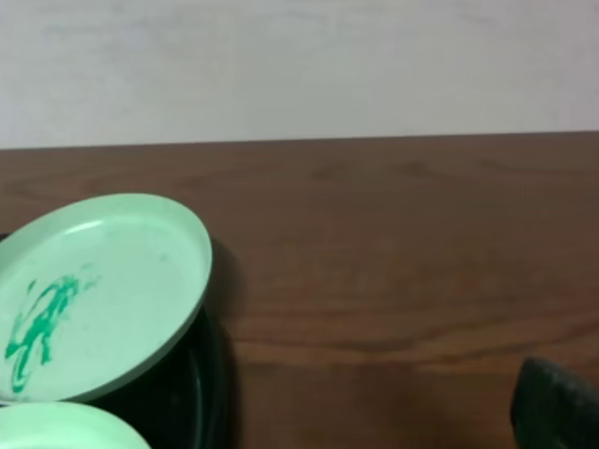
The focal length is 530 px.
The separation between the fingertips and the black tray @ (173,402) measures 21.7 cm.
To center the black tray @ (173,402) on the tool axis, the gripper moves 4.0 cm to the left and 14.9 cm down.
